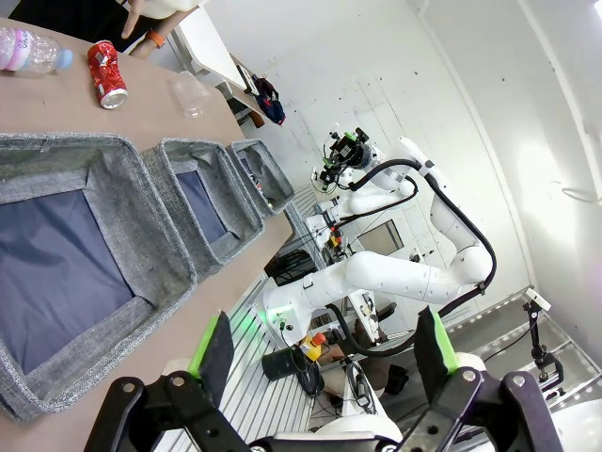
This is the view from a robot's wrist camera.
the basket at pixel (142, 273) observed depth (centimeters): 42.3
more remote of the spot at pixel (480, 190) and the spot at pixel (293, 264): spot at pixel (480, 190)
the spot at pixel (247, 54) camera distance (centimeters): 328.4
the spot at pixel (293, 264) to the basket at pixel (142, 273) straight line (centimeters): 201.7
nearest to cam (the spot at pixel (19, 282)|the spot at pixel (213, 313)): spot at pixel (19, 282)
camera range to the spot at pixel (187, 377) (centimeters): 10.0
camera range to the spot at pixel (279, 186) (centimeters): 108.7
